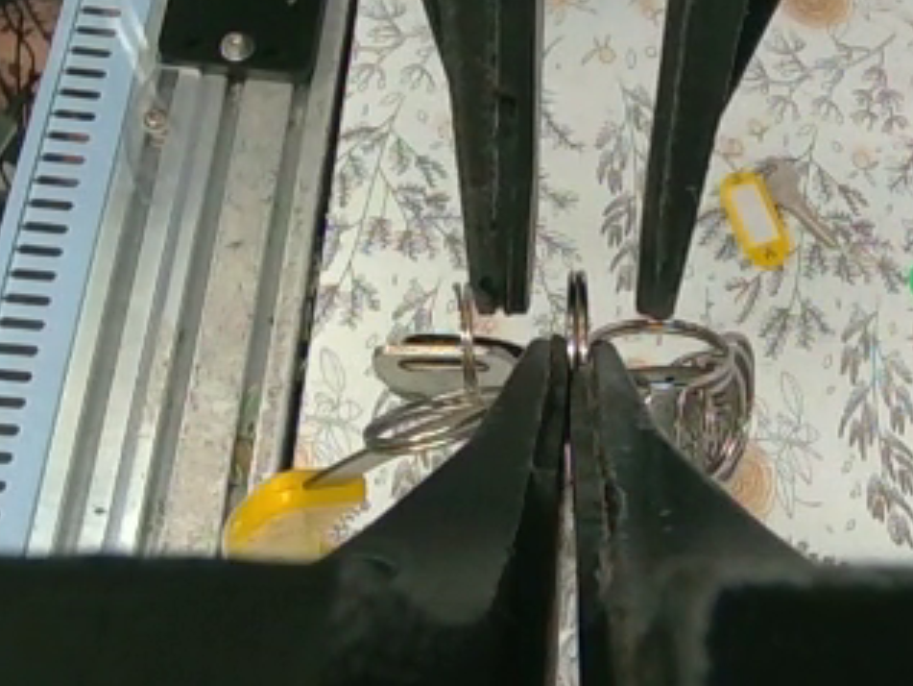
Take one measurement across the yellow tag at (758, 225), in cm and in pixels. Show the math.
Real span ≈ 4.9 cm
Endpoints: (735, 173), (777, 267)
Span in pixels = √((777 - 735)² + (267 - 173)²) = 103 px
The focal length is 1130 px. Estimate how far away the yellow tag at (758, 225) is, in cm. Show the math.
Depth = focal length × real span / span in pixels = 1130 × 4.9 / 103 = 53.8 cm
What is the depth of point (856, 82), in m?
0.573
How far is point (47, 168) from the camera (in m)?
0.489
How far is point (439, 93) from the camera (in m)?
0.534
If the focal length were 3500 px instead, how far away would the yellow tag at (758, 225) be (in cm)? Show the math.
Depth = focal length × real span / span in pixels = 3500 × 4.9 / 103 = 166.5 cm
